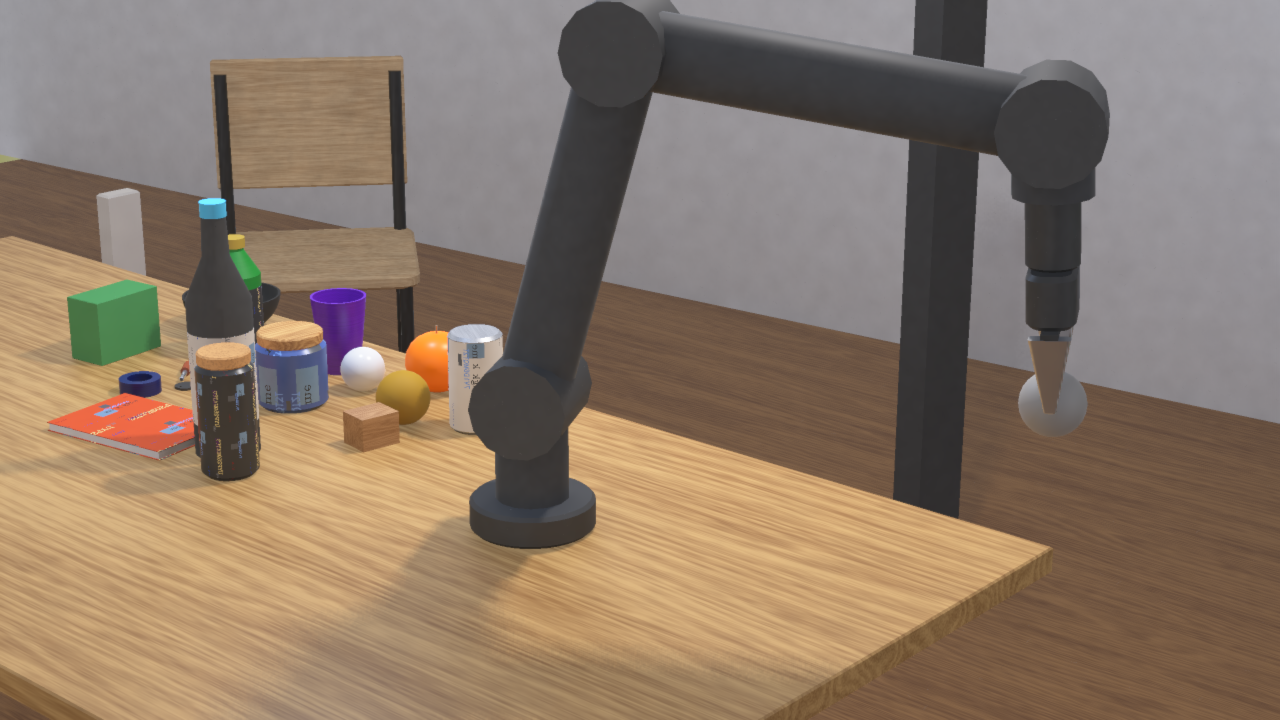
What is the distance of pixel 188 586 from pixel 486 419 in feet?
1.12

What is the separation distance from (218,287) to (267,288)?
23.08 inches

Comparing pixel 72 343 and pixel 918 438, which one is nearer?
pixel 72 343

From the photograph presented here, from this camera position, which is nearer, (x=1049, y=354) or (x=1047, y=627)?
(x=1049, y=354)

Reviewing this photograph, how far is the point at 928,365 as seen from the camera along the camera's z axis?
11.865 feet

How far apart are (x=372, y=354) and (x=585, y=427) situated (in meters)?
0.31

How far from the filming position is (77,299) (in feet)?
8.73

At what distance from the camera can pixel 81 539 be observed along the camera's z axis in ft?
6.95

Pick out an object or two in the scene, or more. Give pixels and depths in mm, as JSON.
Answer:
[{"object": "jar", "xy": [226, 411], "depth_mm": 2245}, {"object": "cup", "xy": [339, 322], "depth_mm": 2604}]

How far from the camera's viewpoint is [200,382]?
2.24m

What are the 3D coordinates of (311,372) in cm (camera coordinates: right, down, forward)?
(-40.6, 1.5, 248.3)

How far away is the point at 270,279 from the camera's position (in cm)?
415.8

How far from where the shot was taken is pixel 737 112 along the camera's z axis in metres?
5.40

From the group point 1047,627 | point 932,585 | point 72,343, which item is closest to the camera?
point 932,585

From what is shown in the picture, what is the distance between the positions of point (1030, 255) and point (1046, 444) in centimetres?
270.3

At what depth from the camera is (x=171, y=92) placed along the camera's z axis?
22.190 ft

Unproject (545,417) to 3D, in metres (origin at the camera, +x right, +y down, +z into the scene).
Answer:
(-0.097, 0.059, 2.054)

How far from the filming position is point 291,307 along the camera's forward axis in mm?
5568
